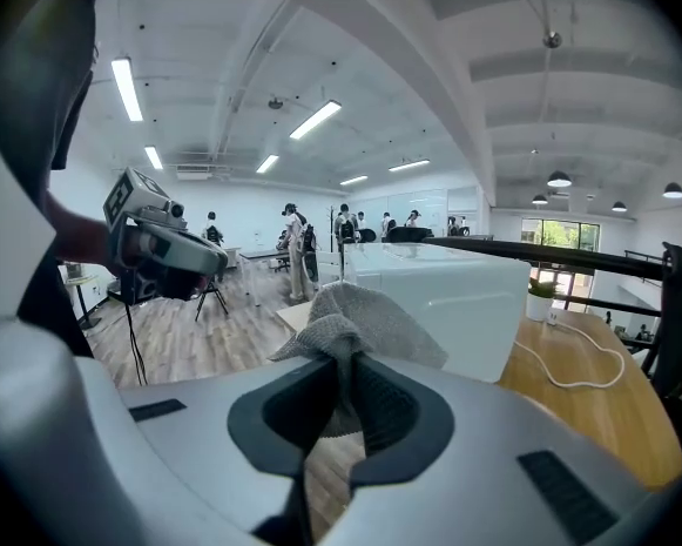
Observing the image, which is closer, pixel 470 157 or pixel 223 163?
pixel 470 157

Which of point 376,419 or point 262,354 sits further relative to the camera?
point 262,354

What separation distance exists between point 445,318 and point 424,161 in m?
5.09

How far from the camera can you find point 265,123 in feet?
10.12

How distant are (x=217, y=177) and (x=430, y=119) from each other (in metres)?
5.84

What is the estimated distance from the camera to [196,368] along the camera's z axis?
124.7cm

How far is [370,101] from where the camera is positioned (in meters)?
2.64

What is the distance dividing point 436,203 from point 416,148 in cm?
173.7

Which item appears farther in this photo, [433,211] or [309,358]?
[433,211]

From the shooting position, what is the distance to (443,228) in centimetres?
471.7

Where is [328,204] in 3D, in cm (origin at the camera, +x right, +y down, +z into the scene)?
(-48.5, -249.1, 622.1)

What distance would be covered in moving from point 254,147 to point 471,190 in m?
6.23

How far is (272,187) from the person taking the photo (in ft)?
17.02

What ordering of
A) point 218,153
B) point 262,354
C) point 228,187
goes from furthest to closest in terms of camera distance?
point 228,187
point 218,153
point 262,354

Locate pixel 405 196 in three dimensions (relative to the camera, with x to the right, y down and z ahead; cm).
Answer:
(206.6, -244.7, 518.9)

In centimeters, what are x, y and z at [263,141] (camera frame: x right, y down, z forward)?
(-205.2, -338.8, 375.7)

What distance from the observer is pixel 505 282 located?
0.694 feet

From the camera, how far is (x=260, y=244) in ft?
17.33

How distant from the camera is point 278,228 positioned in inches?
217.11

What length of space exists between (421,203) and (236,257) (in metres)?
5.93

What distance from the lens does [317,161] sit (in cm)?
524.1

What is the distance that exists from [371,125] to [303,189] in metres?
3.13

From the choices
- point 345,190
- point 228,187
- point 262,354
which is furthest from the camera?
point 345,190
